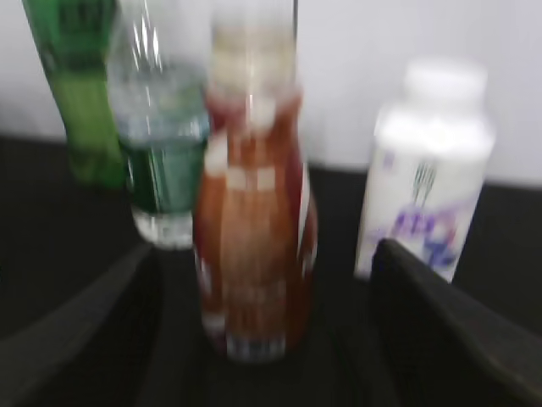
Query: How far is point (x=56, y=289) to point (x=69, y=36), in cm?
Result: approximately 13.0 centimeters
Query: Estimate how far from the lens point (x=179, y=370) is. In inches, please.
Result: approximately 6.3 inches
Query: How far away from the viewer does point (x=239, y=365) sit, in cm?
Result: approximately 16.3 centimeters
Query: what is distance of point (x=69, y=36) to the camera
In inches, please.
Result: approximately 8.7 inches
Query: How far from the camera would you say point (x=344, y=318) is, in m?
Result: approximately 0.178 meters
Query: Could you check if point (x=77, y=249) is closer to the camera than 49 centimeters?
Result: yes
